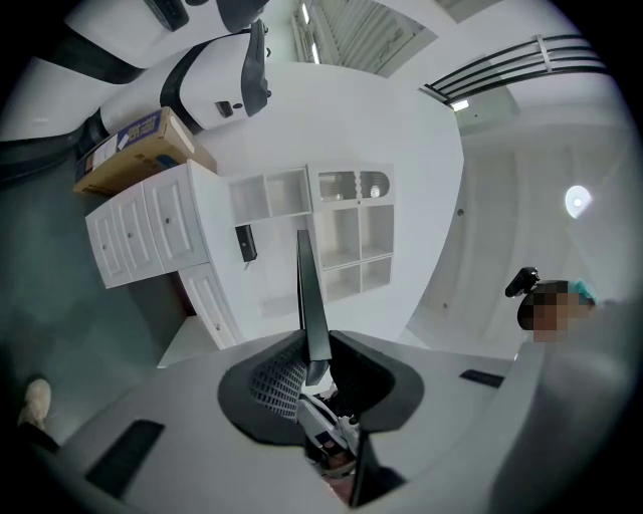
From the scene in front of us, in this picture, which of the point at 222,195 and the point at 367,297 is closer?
the point at 222,195

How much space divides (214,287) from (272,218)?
498 millimetres

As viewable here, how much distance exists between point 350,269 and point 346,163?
80.2cm

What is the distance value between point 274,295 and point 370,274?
34.37 inches

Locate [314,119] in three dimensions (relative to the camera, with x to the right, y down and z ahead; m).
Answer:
(-0.048, -1.080, 0.951)

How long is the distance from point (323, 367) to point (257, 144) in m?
1.290

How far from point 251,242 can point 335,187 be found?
2.184 feet

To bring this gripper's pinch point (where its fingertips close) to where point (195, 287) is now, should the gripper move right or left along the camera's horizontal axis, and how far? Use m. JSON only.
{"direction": "left", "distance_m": 0.527}

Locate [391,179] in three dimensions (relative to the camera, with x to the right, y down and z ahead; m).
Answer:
(0.509, -0.565, 0.972)

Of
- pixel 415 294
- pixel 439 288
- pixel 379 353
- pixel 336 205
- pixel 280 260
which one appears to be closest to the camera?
pixel 379 353

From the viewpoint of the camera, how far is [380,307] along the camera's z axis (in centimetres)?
156.8

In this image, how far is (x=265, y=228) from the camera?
1.074 m

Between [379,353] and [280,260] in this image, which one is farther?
[280,260]

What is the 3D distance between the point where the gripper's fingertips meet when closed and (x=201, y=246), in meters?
0.597

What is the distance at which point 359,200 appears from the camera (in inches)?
37.47

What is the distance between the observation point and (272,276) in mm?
1180

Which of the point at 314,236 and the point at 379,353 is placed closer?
the point at 379,353

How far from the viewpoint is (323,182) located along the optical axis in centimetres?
88.1

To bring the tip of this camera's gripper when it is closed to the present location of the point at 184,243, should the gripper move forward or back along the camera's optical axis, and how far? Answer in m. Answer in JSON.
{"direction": "forward", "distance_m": 0.348}

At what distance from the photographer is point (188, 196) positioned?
0.419m

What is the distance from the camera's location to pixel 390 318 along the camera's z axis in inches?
65.87

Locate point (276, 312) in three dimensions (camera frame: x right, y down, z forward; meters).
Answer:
(-0.338, 0.428, 1.094)

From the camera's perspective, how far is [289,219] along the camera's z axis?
3.625 ft

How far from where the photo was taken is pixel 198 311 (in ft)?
1.773

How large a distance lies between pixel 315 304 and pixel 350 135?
1426 millimetres

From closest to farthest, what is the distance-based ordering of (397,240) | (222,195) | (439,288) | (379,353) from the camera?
1. (379,353)
2. (222,195)
3. (397,240)
4. (439,288)

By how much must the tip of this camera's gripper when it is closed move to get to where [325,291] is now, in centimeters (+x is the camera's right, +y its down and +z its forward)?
(2.1, 20.2, 98.2)
